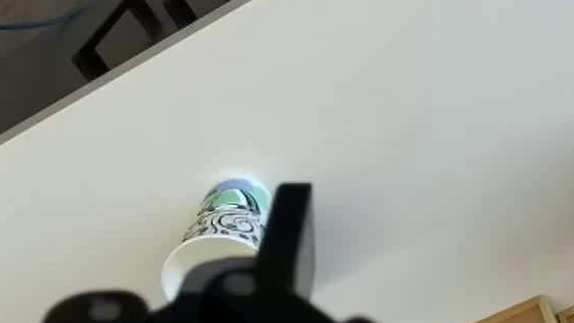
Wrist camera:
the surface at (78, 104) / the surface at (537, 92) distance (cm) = 38.3
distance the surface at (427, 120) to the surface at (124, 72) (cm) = 25.5
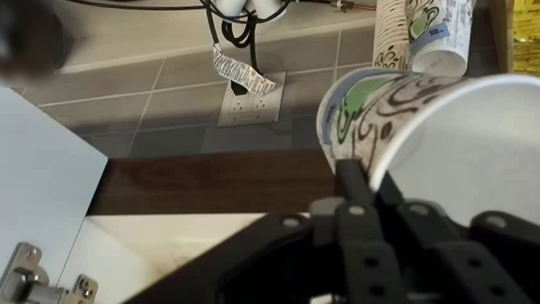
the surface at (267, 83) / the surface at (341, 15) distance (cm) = 20.6
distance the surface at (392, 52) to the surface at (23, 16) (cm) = 85.6
